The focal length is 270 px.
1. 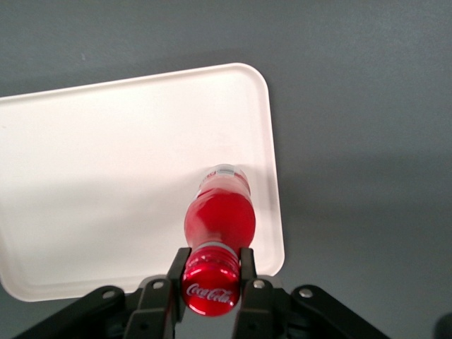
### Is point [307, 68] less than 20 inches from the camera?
yes

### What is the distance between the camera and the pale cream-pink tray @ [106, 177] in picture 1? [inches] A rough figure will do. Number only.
12

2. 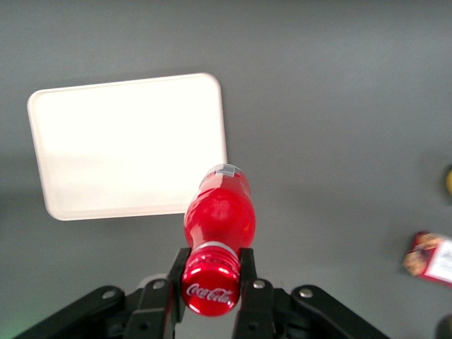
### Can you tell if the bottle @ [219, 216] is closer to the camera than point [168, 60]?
yes

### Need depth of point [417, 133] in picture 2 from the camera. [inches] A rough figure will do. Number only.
19

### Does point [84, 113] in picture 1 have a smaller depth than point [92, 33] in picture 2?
yes

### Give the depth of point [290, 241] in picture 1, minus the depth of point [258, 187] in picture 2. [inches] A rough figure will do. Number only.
-8

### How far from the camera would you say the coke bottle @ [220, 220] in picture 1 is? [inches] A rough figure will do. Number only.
7

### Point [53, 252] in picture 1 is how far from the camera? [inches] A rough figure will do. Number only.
13

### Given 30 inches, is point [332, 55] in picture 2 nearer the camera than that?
yes

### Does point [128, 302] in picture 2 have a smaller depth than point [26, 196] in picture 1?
yes

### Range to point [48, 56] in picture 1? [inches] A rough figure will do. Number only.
11

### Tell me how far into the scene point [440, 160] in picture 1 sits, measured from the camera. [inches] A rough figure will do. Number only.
11

